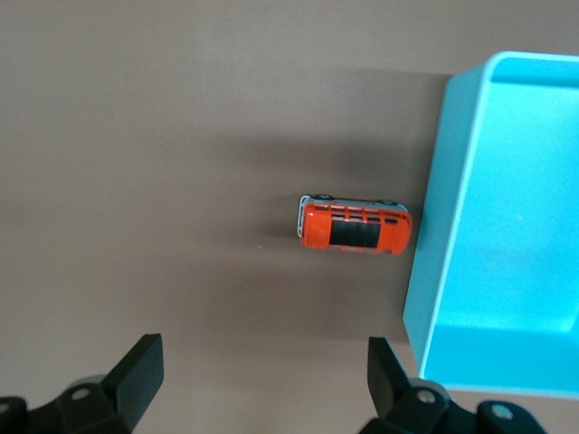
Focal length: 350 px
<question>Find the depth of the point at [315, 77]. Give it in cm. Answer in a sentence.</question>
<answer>The point at [315, 77] is at a depth of 36.7 centimeters.</answer>
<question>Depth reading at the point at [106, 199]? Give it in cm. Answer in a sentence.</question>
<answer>The point at [106, 199] has a depth from the camera of 41.3 centimeters.</answer>
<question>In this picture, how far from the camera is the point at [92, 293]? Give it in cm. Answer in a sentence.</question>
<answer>Relative to the camera, the point at [92, 293] sits at a depth of 45.3 centimeters.</answer>
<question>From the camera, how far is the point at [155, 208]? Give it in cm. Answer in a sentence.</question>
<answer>Looking through the camera, the point at [155, 208] is about 41.5 centimeters away.</answer>
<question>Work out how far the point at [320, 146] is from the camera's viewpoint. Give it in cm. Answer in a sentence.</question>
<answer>In camera coordinates, the point at [320, 146] has a depth of 38.9 centimeters.</answer>
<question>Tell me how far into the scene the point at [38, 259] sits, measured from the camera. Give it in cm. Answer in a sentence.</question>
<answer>The z-distance from the camera to the point at [38, 259] is 44.0 centimeters.</answer>
